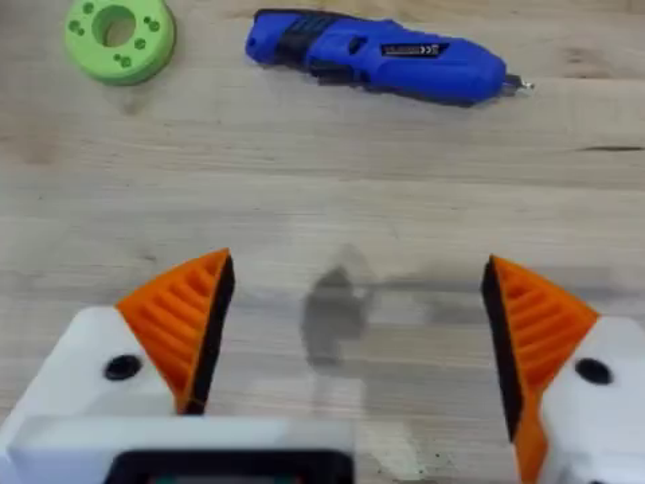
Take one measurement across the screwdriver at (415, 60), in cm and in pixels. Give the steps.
Physical size ≈ 22.1 cm
Edge pixels: (250, 33), (522, 79)
Size in pixels = sqrt((522 - 250)^2 + (79 - 33)^2) = 276 px
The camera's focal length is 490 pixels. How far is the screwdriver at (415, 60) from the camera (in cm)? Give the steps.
Depth = focal length * physical size / size in pixels = 490 * 22.1 / 276 = 39.2 cm
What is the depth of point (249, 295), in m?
0.40
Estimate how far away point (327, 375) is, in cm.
39.0
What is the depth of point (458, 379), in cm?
38.3
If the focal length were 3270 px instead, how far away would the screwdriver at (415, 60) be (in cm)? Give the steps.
Depth = focal length * physical size / size in pixels = 3270 * 22.1 / 276 = 261.8 cm
